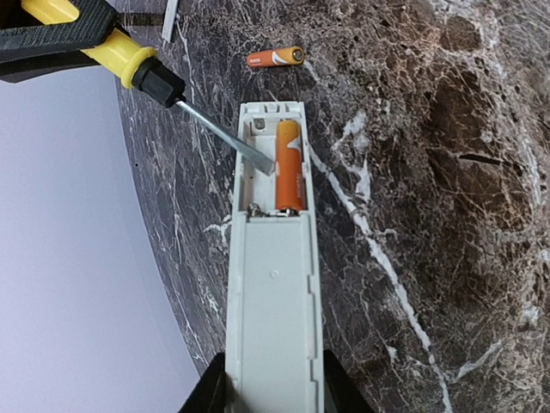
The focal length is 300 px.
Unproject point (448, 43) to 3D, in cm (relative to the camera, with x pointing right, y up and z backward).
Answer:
(7.1, 6.4, -8.8)

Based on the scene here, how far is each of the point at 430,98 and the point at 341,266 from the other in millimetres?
102

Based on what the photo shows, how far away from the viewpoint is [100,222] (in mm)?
533

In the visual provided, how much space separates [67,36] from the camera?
3.18 inches

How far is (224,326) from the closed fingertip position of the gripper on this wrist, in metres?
0.259

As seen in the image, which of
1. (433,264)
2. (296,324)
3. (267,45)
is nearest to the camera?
(296,324)

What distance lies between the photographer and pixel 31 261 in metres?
0.438

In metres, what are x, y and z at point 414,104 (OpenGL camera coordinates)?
(0.062, 0.043, -0.109)

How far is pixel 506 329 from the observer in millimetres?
89

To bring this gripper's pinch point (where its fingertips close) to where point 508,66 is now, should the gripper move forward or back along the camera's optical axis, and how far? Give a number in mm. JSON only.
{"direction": "back", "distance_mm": 20}

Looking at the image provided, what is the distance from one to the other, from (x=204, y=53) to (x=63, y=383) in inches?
23.88

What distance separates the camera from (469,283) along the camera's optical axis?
0.103 m

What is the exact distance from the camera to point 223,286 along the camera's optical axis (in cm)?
30.3

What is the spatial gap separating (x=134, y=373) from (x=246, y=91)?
0.562m

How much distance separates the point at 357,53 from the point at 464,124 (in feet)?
0.199

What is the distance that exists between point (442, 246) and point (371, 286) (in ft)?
0.160

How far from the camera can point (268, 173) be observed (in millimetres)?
113

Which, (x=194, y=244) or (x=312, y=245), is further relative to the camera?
(x=194, y=244)

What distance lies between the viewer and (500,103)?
0.261 feet

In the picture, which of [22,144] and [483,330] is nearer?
[483,330]

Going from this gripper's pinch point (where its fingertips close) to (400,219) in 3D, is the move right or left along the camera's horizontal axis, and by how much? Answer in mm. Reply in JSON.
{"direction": "right", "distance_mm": 59}

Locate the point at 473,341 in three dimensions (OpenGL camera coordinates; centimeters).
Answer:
(9.4, -6.1, -10.3)

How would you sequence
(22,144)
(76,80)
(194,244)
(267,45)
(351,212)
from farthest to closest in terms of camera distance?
(76,80) → (22,144) → (194,244) → (267,45) → (351,212)

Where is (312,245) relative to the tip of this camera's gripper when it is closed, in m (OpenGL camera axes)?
(0.012, 0.042, -0.002)

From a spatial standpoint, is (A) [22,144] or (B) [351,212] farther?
(A) [22,144]

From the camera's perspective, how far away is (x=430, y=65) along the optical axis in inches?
3.84

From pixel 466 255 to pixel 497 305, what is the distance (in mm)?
27
